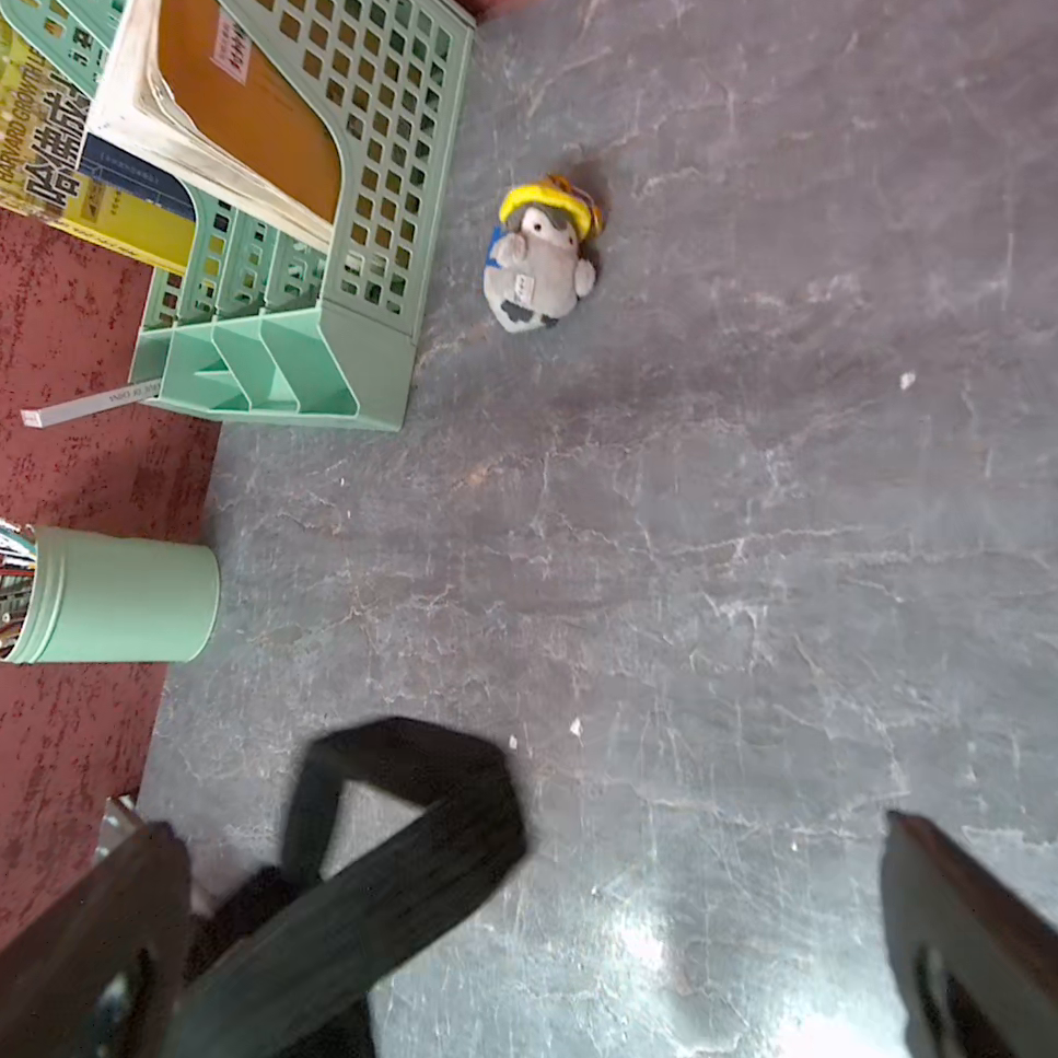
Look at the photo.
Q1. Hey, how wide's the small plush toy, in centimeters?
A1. 6.5cm

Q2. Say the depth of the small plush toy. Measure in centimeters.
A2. Around 43.9cm.

